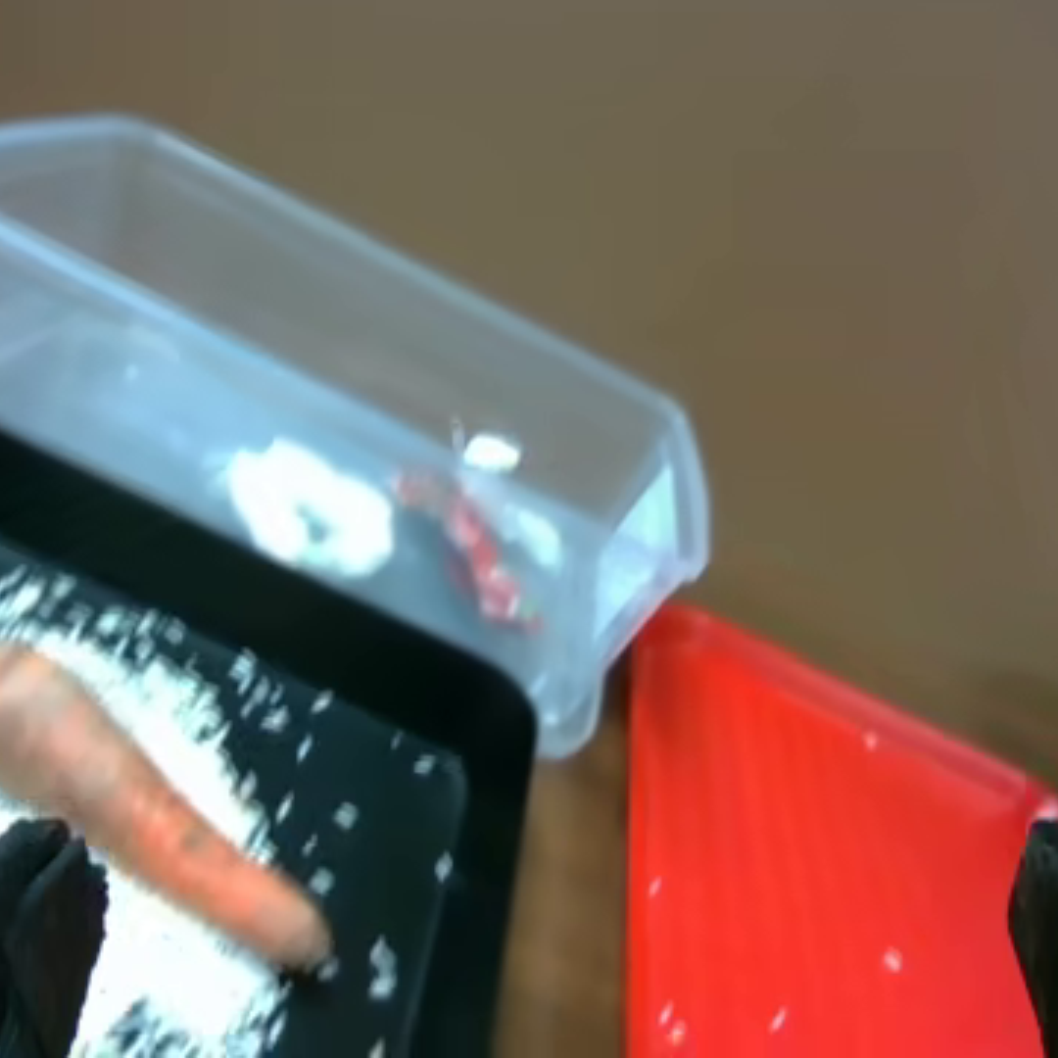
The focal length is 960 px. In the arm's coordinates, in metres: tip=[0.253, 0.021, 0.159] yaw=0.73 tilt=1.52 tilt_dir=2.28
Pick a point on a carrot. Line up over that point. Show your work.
Carrot: pixel (130, 809)
Going straight down, the gripper lands: below the image
Gap right in the image ≈ -0.047 m
Gap up in the image ≈ 0.114 m
Image right, in the arm's axes = (cos(yaw), sin(yaw)) = (cos(0.73), sin(0.73)) = (0.745, 0.667)
Image up, in the arm's axes = (-sin(yaw), cos(yaw)) = (-0.667, 0.745)
Move = gap right × image right + gap up × image up = -0.047 × (0.745, 0.667) + 0.114 × (-0.667, 0.745) = (-0.111, 0.054) m
New position = tip + move = (0.253, 0.021) + (-0.111, 0.054) = (0.142, 0.075) m
Distance to move = √((-0.111)² + 0.054²) = 0.123 m
Lined up already (within 0.02 m)? 0.123 ≥ 0.02, so no
